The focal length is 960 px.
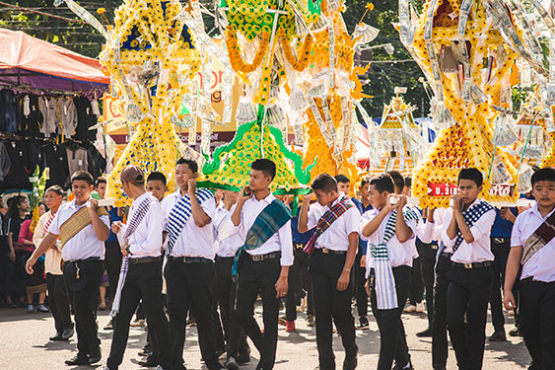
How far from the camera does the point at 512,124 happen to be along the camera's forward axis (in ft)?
29.4

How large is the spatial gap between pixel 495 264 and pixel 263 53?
326cm

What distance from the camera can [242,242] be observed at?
8.64m

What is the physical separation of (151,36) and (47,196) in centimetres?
224

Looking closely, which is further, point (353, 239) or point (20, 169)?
point (20, 169)

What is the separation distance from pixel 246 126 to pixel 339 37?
429 centimetres

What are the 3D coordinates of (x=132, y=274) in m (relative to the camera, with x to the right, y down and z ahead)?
(-1.26, 0.78, 8.27)

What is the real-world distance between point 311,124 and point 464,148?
373cm

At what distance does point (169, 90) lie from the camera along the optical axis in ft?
35.2

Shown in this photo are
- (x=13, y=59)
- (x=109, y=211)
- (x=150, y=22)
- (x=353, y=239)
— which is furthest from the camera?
(x=13, y=59)

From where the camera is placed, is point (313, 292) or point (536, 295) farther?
point (313, 292)

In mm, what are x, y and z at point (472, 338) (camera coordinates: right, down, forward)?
(1572, 1240, 7758)

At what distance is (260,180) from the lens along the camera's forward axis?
846 centimetres

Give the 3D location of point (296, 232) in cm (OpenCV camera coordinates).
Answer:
(24, 62, 1245)

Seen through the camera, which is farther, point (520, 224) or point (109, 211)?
point (109, 211)

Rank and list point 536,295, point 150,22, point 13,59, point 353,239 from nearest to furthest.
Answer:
point 536,295 → point 353,239 → point 150,22 → point 13,59

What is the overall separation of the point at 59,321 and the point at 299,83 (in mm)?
4063

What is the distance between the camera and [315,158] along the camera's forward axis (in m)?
12.6

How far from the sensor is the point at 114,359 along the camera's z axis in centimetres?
819

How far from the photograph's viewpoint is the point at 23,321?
1373cm

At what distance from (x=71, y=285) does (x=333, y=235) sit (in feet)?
8.35

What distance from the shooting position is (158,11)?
10682 mm

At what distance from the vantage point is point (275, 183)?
8935mm
